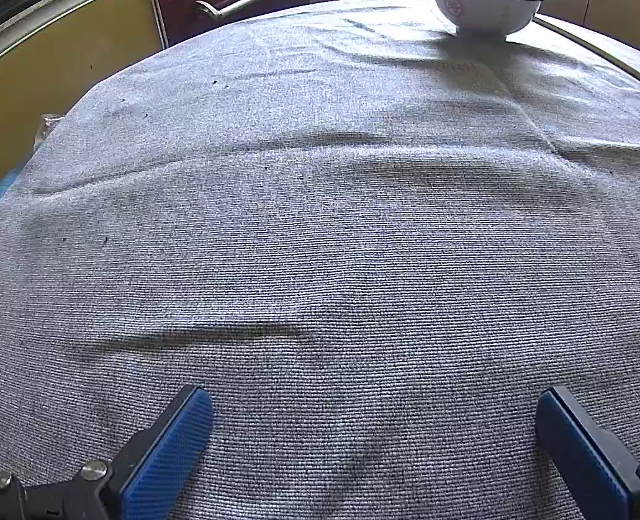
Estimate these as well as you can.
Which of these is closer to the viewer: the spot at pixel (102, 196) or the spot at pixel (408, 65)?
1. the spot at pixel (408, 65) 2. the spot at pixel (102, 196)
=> 2
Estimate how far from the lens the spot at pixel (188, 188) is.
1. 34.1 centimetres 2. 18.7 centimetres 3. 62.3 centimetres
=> 2
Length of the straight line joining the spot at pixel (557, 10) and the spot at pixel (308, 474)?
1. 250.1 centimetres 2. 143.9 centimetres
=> 2
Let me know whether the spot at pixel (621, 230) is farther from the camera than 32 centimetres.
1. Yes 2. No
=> 2
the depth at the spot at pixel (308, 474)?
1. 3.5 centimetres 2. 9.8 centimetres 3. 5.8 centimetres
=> 2
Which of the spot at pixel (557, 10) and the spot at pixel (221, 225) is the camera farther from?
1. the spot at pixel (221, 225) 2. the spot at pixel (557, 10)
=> 2
